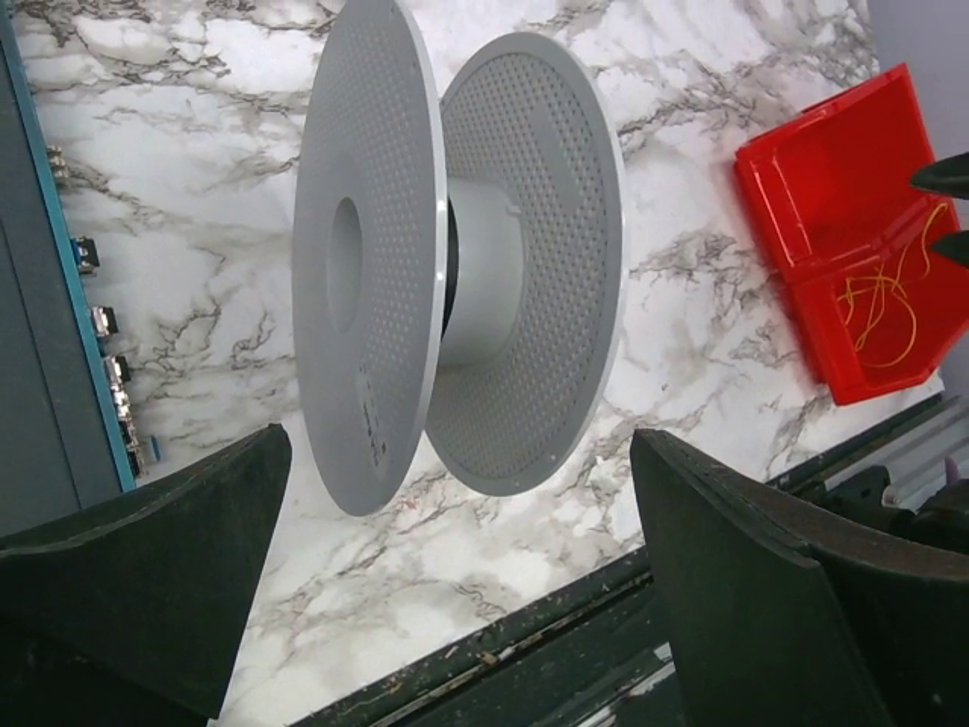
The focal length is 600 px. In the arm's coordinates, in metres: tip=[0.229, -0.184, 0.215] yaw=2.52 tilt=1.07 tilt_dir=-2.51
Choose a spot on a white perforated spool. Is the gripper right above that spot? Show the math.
White perforated spool: at (526, 127)
Spot straight below the gripper: (405, 444)
Gap right in the image ≈ 0.051 m
Gap up in the image ≈ 0.121 m
Image right, in the arm's axes = (cos(yaw), sin(yaw)) = (cos(2.52), sin(2.52)) = (-0.813, 0.582)
Image up, in the arm's axes = (-sin(yaw), cos(yaw)) = (-0.582, -0.813)
Move = gap right × image right + gap up × image up = 0.051 × (-0.813, 0.582) + 0.121 × (-0.582, -0.813) = (-0.112, -0.069) m
Goal = tip + move = (0.229, -0.184) + (-0.112, -0.069) = (0.117, -0.253) m
Length of the move = √((-0.112)² + (-0.069)²) = 0.132 m
Lined up (within 0.02 m)? 0.132 ≥ 0.02, so no
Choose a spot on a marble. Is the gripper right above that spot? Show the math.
Marble: at (173, 99)
Spot straight below the gripper: (405, 444)
Gap right in the image ≈ -0.072 m
Gap up in the image ≈ 0.179 m
Image right, in the arm's axes = (cos(yaw), sin(yaw)) = (cos(2.52), sin(2.52)) = (-0.813, 0.582)
Image up, in the arm's axes = (-sin(yaw), cos(yaw)) = (-0.582, -0.813)
Move = gap right × image right + gap up × image up = -0.072 × (-0.813, 0.582) + 0.179 × (-0.582, -0.813) = (-0.046, -0.187) m
Goal = tip + move = (0.229, -0.184) + (-0.046, -0.187) = (0.183, -0.371) m
Length of the move = √((-0.046)² + (-0.187)²) = 0.193 m
Lined up (within 0.02 m)? 0.193 ≥ 0.02, so no
